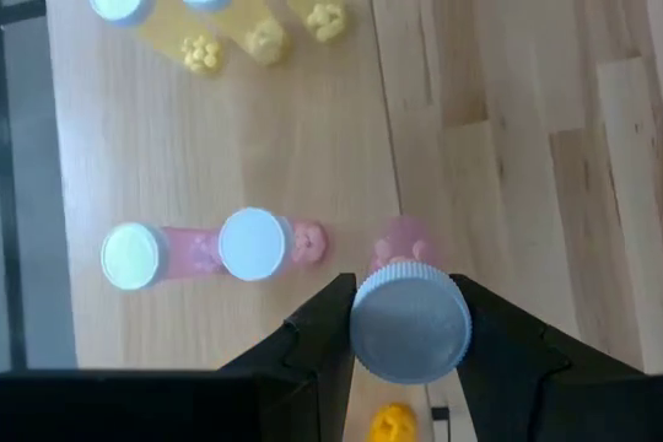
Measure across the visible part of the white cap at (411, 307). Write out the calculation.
Real size ≈ 2.7 cm
Endpoints: (411, 260), (411, 383)
Apparent size = 383 − 260 = 123 px
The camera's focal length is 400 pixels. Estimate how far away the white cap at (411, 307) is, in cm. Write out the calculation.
Depth = focal length × real size ÷ apparent size = 400 × 2.7 ÷ 123 = 8.8 cm
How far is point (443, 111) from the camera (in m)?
0.34
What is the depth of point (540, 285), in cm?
32.0
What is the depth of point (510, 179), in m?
0.33
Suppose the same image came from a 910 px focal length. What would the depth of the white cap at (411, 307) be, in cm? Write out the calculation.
Depth = focal length × real size ÷ apparent size = 910 × 2.7 ÷ 123 = 20.0 cm
